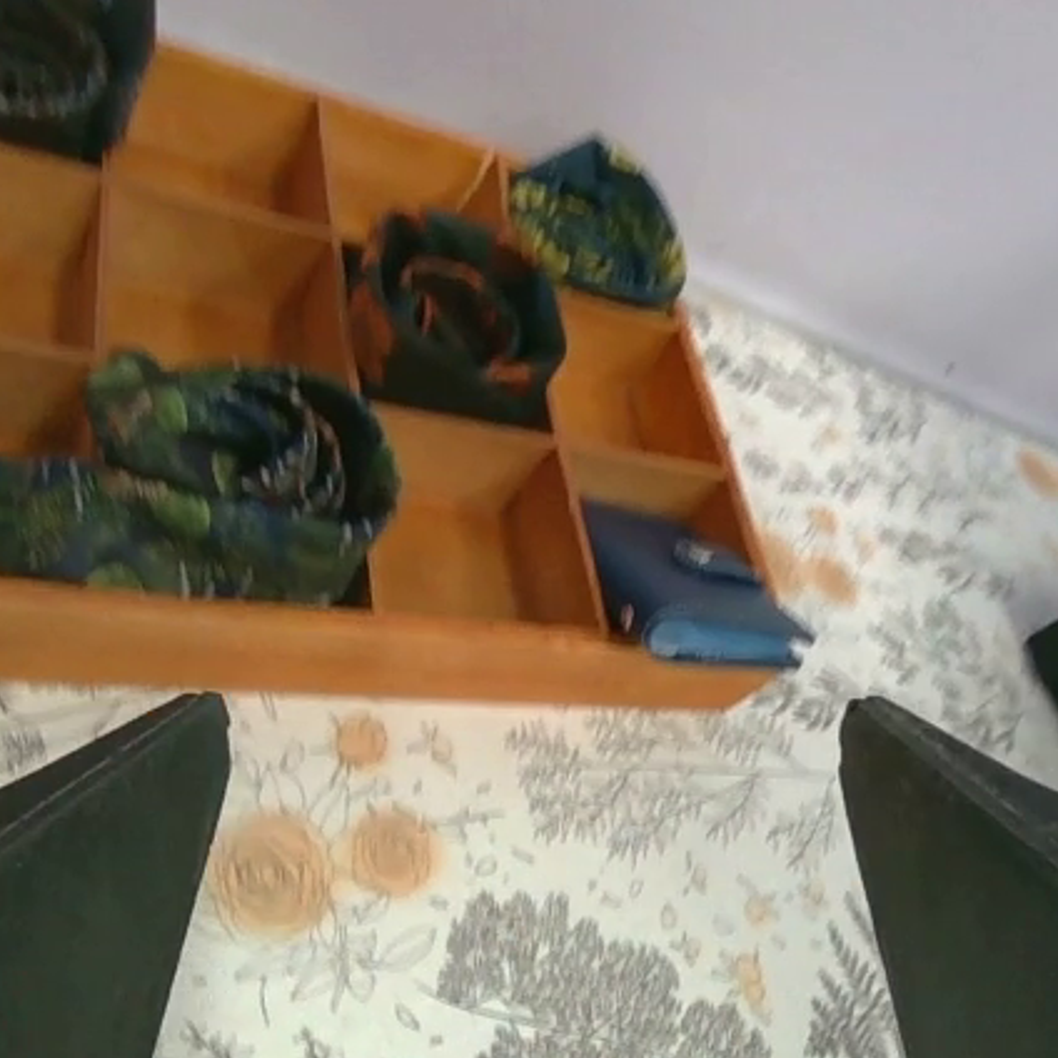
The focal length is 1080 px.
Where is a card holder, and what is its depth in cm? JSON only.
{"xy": [687, 592], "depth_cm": 38.4}
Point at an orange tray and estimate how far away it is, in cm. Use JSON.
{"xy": [113, 635], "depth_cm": 30.3}
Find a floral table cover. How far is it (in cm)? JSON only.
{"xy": [612, 996], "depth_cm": 35.8}
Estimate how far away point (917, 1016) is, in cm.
12.0
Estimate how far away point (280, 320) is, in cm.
42.9
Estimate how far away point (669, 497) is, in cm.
45.6
